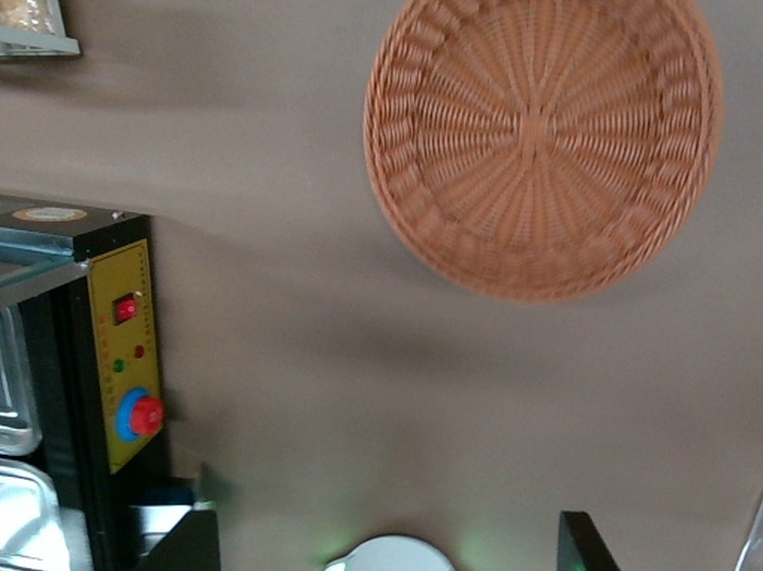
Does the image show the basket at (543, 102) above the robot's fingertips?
Yes.
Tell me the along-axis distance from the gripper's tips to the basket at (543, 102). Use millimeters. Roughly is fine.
Around 386 millimetres to go.
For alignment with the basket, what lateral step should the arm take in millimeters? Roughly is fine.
That's 109 millimetres to the right.
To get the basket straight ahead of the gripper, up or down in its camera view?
Shift up.
